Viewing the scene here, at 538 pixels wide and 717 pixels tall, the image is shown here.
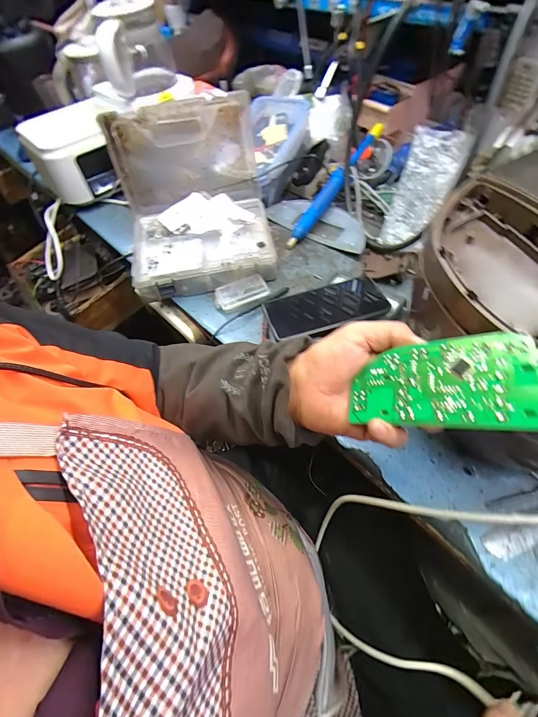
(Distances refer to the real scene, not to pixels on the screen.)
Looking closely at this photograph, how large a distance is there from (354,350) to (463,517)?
208 mm

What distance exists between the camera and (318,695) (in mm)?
411

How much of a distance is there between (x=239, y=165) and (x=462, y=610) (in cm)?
100.0

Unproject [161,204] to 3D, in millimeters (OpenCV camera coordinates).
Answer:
(-200, -286, 636)

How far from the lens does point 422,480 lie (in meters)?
0.389

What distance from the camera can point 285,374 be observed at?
295 mm

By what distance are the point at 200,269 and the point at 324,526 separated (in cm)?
44.5

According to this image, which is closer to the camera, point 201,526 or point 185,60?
point 201,526

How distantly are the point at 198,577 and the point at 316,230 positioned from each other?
1.996ft

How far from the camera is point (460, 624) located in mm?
735

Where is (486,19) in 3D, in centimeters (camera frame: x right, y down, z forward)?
(31.5, -49.1, 49.5)

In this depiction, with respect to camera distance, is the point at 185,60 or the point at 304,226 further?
the point at 185,60

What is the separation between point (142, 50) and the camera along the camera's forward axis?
64.0 cm

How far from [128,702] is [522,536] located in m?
0.379

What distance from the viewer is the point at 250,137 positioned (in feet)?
1.948

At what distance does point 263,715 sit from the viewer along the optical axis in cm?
23.2

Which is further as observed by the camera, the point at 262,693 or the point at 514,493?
the point at 514,493

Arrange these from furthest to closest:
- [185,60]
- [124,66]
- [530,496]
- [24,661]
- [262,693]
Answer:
1. [185,60]
2. [124,66]
3. [530,496]
4. [262,693]
5. [24,661]

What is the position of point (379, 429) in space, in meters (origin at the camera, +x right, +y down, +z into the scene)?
(0.083, 0.053, 0.256)

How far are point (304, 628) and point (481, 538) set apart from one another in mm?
201

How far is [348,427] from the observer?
0.299 m

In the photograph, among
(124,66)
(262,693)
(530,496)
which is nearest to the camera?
(262,693)

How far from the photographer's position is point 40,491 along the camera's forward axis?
0.189m
